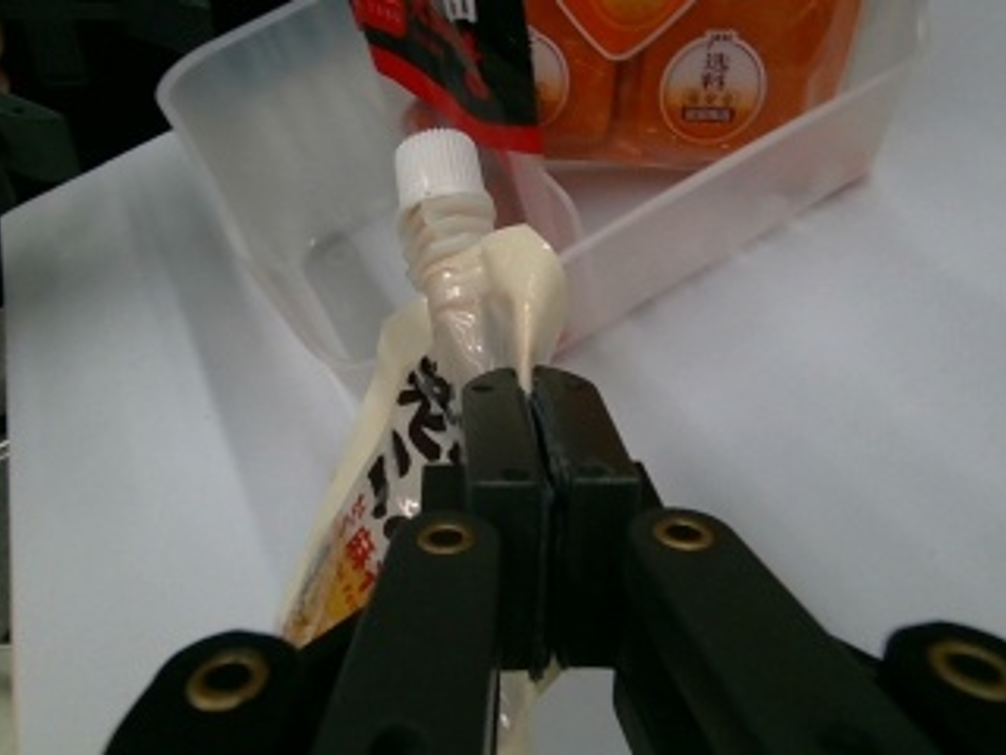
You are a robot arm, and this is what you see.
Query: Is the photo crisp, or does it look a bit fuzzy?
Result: It looks somewhat soft and grainy, with muted lighting.
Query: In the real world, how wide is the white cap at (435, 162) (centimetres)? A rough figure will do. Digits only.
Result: 2
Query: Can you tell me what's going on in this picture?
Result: A black two-fingered gripper is holding a cream-coloured pouch with a white screw top and dark printed characters, in front of a translucent plastic container with orange and red-and-black packages in it, all on a white surface.
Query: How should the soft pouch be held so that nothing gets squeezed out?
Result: Grip it gently, without pressing hard on its flexible body.
